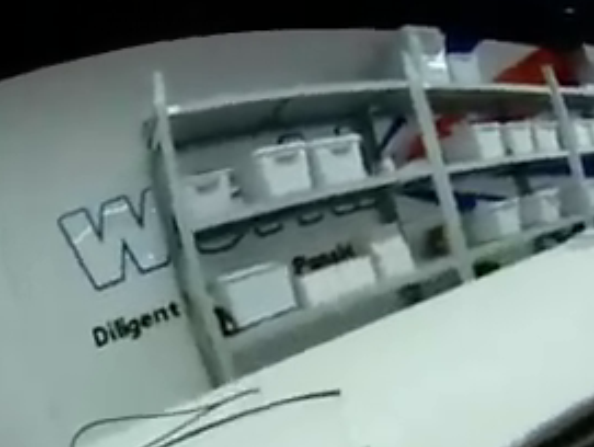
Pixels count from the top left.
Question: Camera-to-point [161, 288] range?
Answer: 2.60 metres

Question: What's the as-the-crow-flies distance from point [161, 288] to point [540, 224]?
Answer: 2.65 metres

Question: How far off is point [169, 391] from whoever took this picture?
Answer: 2.48 metres

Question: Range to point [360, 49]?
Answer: 3.49 metres

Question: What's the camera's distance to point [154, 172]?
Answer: 2.72 metres

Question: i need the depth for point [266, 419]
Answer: 0.64 metres

